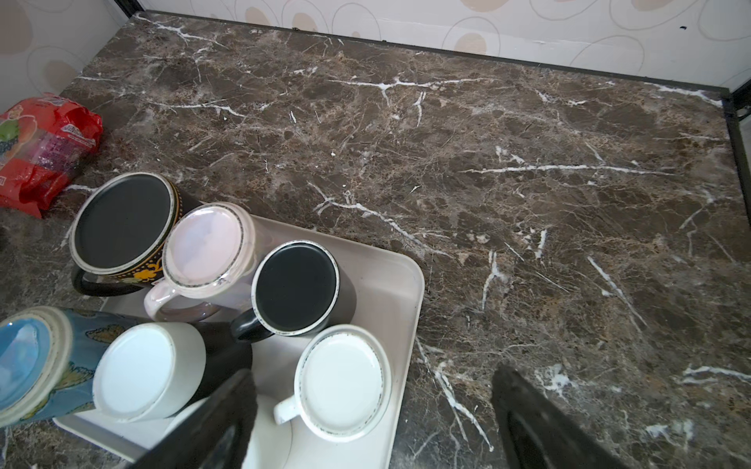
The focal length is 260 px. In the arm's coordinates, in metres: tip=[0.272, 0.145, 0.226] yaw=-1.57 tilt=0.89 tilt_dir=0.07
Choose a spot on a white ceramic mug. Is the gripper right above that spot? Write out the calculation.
White ceramic mug: pixel (342, 373)
Spot straight below the gripper: (386, 368)
Gap right in the image ≈ -0.036 m
Gap up in the image ≈ -0.004 m
Image right, in the arm's axes = (cos(yaw), sin(yaw)) = (cos(-1.57), sin(-1.57)) = (0.001, -1.000)
Image up, in the arm's axes = (-sin(yaw), cos(yaw)) = (1.000, 0.001)
Move = gap right · image right + gap up · image up = -0.036 · (0.001, -1.000) + (-0.004) · (1.000, 0.001) = (-0.004, 0.036) m
Goal = tip + move = (0.272, 0.145) + (-0.004, 0.036) = (0.268, 0.181) m
Length of the move = √((-0.004)² + 0.036²) = 0.036 m
Lined up (within 0.02 m)? 0.036 ≥ 0.02, so no
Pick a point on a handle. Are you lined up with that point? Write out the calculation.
Handle: pixel (90, 289)
Spot straight below the gripper: (386, 368)
Gap right in the image ≈ -0.331 m
Gap up in the image ≈ 0.075 m
Image right, in the arm's axes = (cos(yaw), sin(yaw)) = (cos(-1.57), sin(-1.57)) = (0.001, -1.000)
Image up, in the arm's axes = (-sin(yaw), cos(yaw)) = (1.000, 0.001)
Move = gap right · image right + gap up · image up = -0.331 · (0.001, -1.000) + 0.075 · (1.000, 0.001) = (0.075, 0.331) m
Goal = tip + move = (0.272, 0.145) + (0.075, 0.331) = (0.347, 0.476) m
Length of the move = √(0.075² + 0.331²) = 0.339 m
Lined up (within 0.02 m)? 0.339 ≥ 0.02, so no
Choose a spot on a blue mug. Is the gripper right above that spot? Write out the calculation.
Blue mug: pixel (63, 328)
Spot straight below the gripper: (386, 368)
Gap right in the image ≈ -0.268 m
Gap up in the image ≈ 0.030 m
Image right, in the arm's axes = (cos(yaw), sin(yaw)) = (cos(-1.57), sin(-1.57)) = (0.001, -1.000)
Image up, in the arm's axes = (-sin(yaw), cos(yaw)) = (1.000, 0.001)
Move = gap right · image right + gap up · image up = -0.268 · (0.001, -1.000) + 0.030 · (1.000, 0.001) = (0.030, 0.268) m
Goal = tip + move = (0.272, 0.145) + (0.030, 0.268) = (0.302, 0.413) m
Length of the move = √(0.030² + 0.268²) = 0.270 m
Lined up (within 0.02 m)? 0.270 ≥ 0.02, so no
